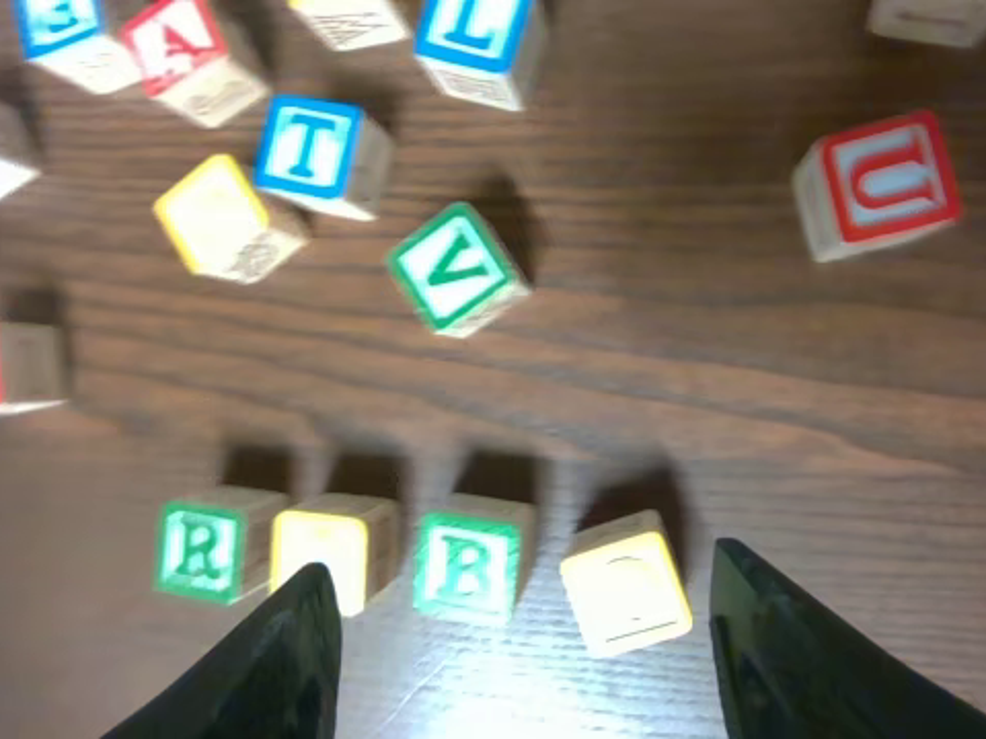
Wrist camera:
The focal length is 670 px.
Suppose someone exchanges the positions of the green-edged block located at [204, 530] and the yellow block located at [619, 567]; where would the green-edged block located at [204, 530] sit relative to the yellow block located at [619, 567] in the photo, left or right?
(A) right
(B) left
A

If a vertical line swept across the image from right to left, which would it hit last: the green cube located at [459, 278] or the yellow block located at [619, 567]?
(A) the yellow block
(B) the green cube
B

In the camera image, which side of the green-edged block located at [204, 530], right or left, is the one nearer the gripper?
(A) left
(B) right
B

